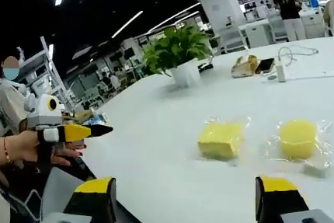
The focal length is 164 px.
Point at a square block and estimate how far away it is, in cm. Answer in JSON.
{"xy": [220, 140], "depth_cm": 33.5}
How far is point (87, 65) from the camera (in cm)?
497.6
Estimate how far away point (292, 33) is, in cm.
214.4
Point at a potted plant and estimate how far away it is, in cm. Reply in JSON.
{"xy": [177, 52], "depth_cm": 72.2}
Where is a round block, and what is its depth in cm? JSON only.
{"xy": [298, 137], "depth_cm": 23.6}
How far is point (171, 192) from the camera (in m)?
0.311
